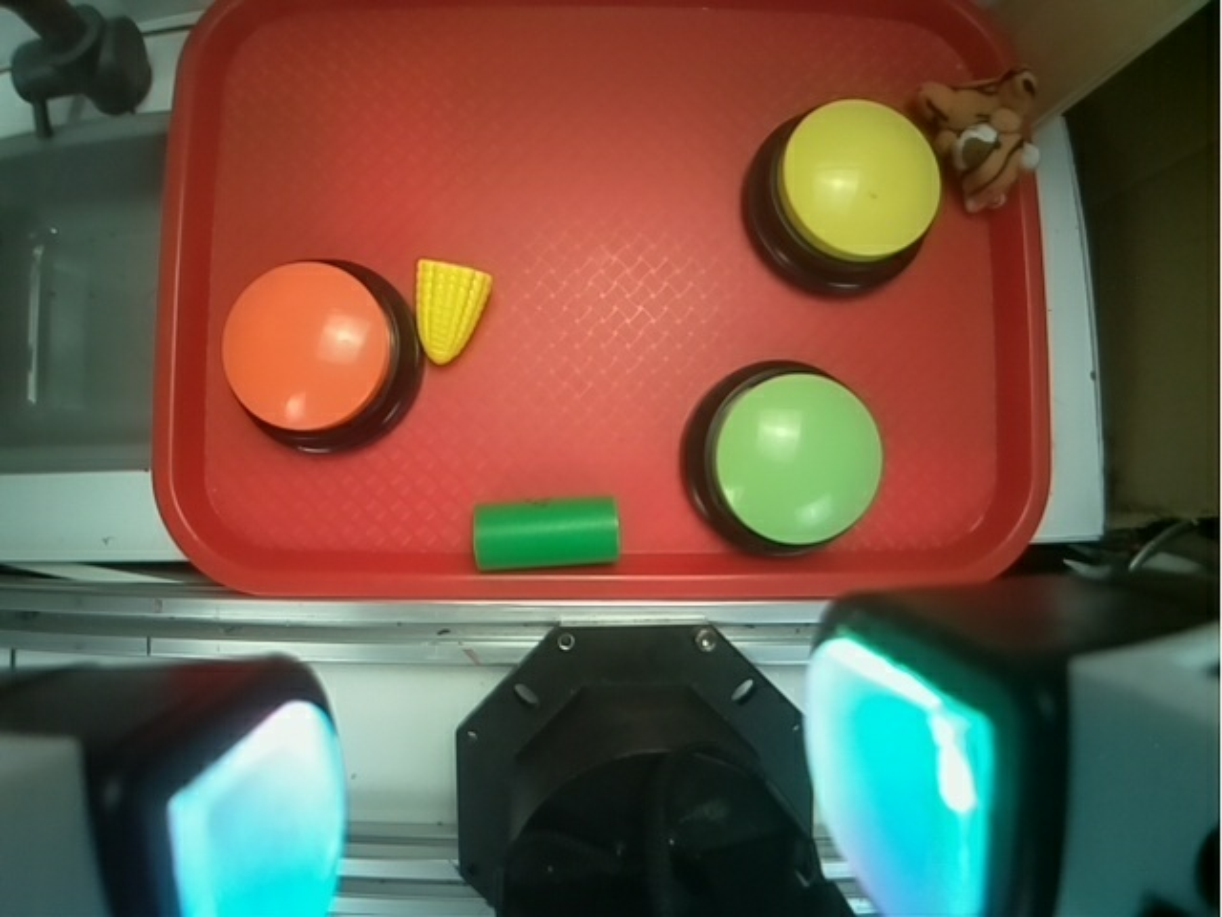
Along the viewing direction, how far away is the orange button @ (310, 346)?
0.260 m
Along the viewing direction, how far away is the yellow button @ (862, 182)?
0.263 m
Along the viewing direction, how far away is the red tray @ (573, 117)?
0.305 m
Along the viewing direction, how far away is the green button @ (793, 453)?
0.266 m
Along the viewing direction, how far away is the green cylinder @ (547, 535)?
0.272 m
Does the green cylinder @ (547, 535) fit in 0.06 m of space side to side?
yes
